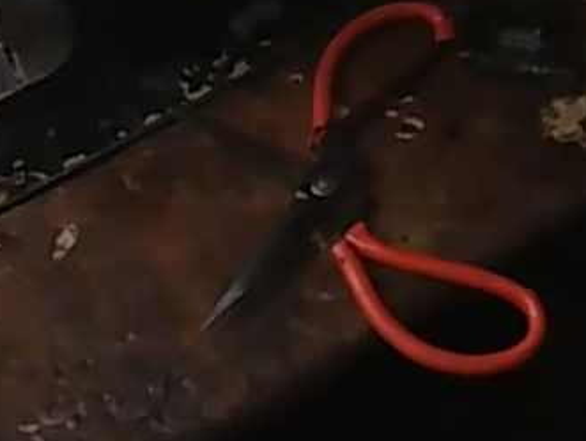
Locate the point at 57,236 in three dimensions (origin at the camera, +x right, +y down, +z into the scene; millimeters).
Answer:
(-109, 7, 481)

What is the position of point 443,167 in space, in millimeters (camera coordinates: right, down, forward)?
(72, -25, 490)

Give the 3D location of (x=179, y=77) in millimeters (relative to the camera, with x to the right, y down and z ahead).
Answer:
(-57, -72, 519)

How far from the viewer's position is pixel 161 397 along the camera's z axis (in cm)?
44.1

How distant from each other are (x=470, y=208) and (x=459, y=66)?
7.8 centimetres

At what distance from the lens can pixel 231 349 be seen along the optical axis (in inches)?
17.69

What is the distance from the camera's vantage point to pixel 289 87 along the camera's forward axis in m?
0.513

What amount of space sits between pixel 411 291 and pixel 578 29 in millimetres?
168

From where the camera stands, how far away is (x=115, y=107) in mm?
511

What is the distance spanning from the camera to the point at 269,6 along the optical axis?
1.770 ft

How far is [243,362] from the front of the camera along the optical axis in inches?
17.54

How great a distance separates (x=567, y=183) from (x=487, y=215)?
42mm

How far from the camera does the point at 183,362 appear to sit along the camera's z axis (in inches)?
17.62

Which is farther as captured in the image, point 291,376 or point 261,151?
point 261,151

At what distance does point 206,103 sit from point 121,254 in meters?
0.089

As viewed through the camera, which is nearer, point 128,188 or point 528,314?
point 528,314

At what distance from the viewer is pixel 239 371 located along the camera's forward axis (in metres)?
0.442

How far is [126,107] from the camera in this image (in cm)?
51.1

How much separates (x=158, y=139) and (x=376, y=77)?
0.112 meters

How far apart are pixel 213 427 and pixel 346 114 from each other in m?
0.167
